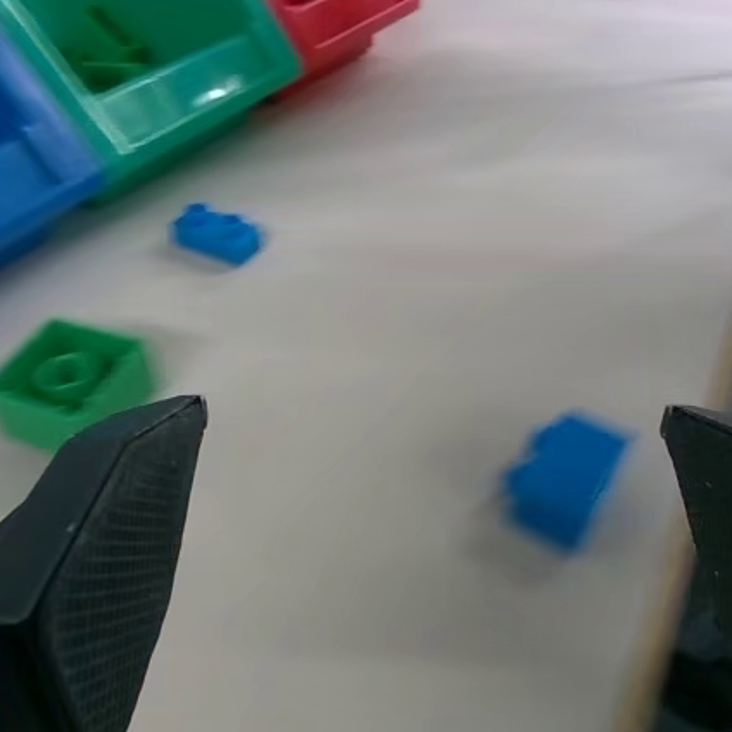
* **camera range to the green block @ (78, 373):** 180mm
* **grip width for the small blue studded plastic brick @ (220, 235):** 16mm
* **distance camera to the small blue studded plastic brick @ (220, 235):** 244mm
